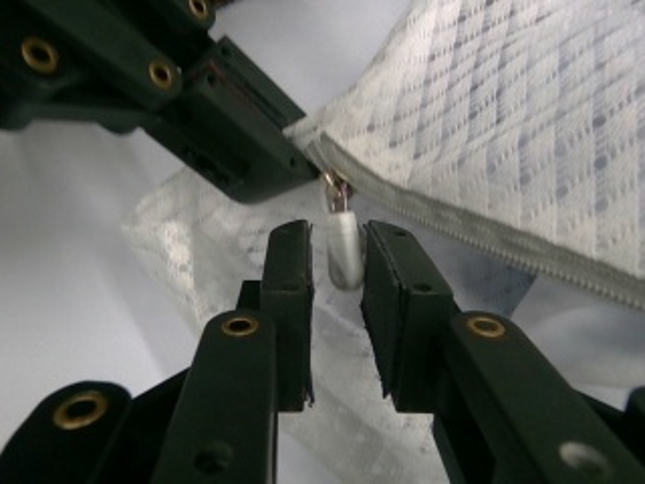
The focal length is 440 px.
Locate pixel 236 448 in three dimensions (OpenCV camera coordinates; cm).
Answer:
(-0.9, 2.1, 4.5)

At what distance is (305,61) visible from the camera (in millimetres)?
183

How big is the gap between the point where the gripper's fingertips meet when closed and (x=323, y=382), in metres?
0.043

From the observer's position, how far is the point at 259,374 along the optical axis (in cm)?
5.7

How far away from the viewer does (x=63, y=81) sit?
0.245 feet

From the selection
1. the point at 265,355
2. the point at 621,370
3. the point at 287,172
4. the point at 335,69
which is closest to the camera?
the point at 265,355

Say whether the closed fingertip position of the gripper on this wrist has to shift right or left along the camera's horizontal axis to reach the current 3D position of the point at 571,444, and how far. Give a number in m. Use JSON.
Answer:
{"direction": "right", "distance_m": 0.023}

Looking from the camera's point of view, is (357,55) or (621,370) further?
(357,55)

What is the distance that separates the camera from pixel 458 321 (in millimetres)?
70

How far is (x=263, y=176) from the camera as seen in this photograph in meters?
0.108

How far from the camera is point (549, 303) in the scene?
0.143 metres

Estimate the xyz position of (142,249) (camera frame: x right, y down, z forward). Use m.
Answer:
(-0.061, 0.002, 0.144)

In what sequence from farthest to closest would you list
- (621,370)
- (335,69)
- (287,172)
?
(335,69), (621,370), (287,172)

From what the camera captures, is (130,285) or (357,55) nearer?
(130,285)

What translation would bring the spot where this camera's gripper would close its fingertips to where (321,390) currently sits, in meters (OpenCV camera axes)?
(-0.003, 0.039, 0.022)

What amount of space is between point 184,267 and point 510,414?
102mm

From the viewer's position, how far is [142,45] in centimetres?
8.1

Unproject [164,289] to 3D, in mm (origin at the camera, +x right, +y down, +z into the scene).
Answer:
(-53, 16, 145)

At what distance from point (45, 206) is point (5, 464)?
0.445 feet

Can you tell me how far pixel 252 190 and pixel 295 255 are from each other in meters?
0.028

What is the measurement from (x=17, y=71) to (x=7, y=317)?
4.21 inches

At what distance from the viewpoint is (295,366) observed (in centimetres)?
7.3

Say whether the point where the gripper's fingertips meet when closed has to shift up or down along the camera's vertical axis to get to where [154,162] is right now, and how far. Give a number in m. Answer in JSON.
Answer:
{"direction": "up", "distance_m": 0.037}

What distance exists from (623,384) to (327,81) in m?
0.146

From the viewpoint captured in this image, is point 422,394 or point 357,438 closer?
point 422,394

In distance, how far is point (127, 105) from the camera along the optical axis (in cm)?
8.6

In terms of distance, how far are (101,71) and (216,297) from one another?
70 millimetres
